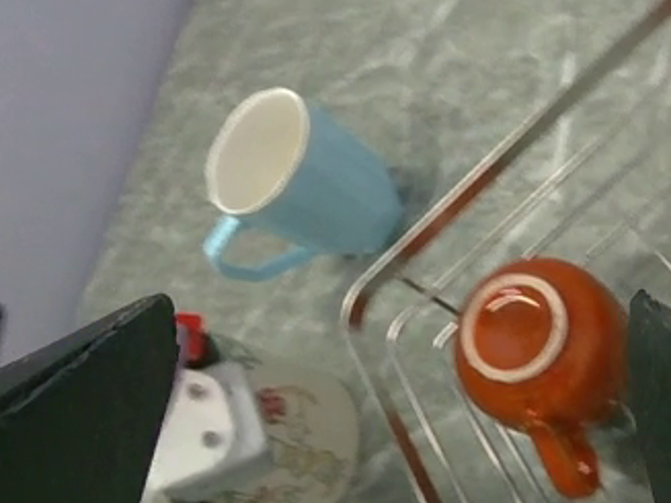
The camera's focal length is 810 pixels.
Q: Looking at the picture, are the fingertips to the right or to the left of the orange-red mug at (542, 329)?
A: left
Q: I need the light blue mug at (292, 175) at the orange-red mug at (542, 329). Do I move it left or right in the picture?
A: right
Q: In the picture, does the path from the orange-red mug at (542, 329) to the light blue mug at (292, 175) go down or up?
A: up
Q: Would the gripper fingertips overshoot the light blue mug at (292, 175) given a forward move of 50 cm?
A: yes
